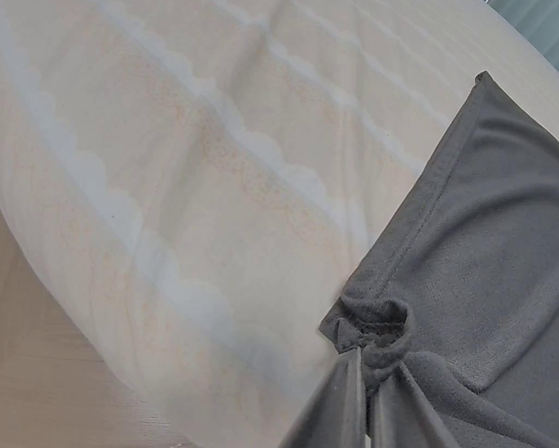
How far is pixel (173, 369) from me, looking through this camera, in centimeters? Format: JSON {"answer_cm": 10.6}
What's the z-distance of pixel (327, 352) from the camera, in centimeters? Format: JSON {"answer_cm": 11.0}
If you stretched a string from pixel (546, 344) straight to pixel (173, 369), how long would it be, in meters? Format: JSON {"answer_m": 0.220}
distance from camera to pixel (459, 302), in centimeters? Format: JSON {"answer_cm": 13.1}
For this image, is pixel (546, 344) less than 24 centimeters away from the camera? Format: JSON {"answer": true}
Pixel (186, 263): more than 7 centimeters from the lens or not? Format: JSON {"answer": true}
